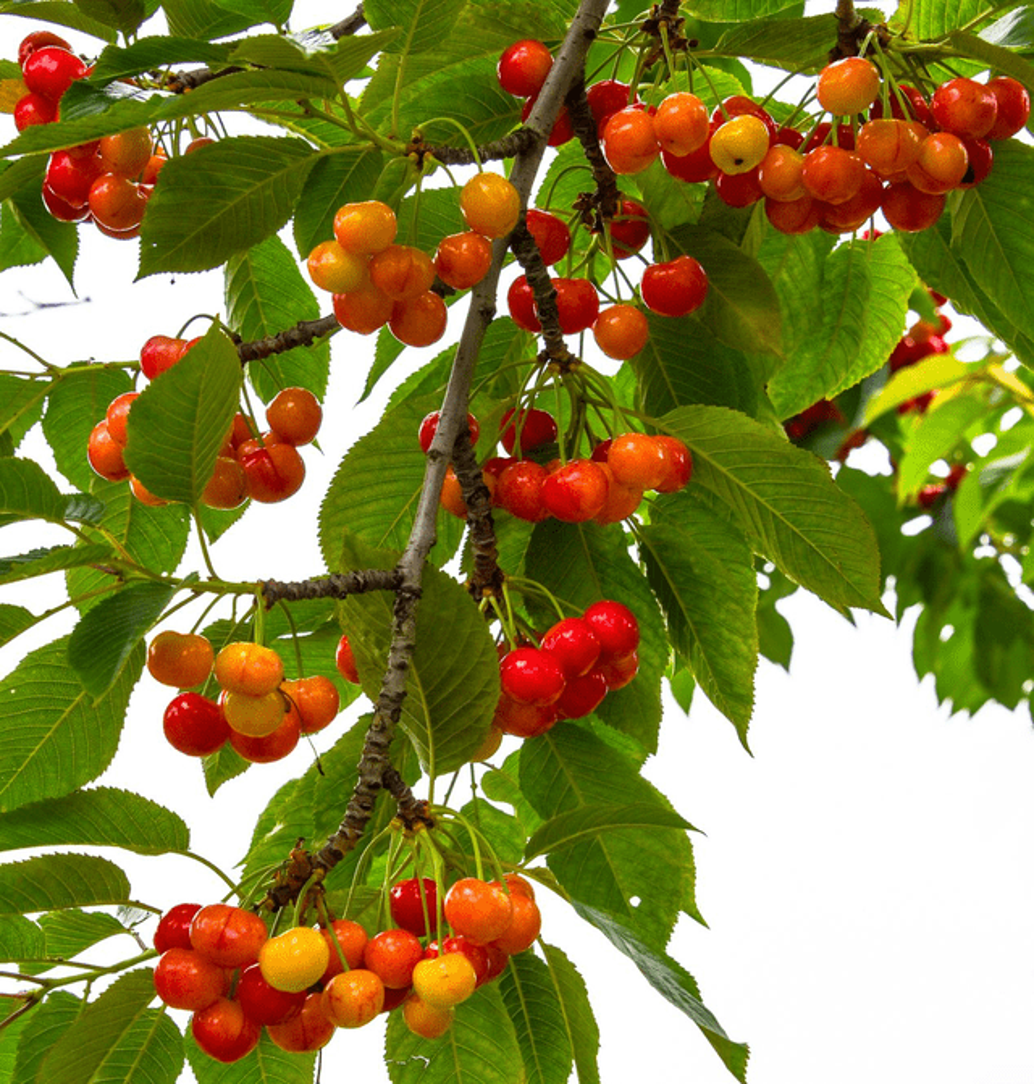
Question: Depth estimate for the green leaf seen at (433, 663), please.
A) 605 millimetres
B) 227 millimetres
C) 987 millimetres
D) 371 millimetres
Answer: A

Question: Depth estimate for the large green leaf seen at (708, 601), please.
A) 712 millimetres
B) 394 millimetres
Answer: A

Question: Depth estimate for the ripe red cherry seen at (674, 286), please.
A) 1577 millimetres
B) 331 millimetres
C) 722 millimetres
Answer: C

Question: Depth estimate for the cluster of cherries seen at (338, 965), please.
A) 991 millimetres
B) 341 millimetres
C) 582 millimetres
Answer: C

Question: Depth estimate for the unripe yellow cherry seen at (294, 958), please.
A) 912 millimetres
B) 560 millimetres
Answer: B

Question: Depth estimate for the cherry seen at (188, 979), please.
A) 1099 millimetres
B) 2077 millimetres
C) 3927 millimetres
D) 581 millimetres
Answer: D

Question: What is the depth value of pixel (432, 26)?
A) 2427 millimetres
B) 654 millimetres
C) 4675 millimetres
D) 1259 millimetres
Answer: B

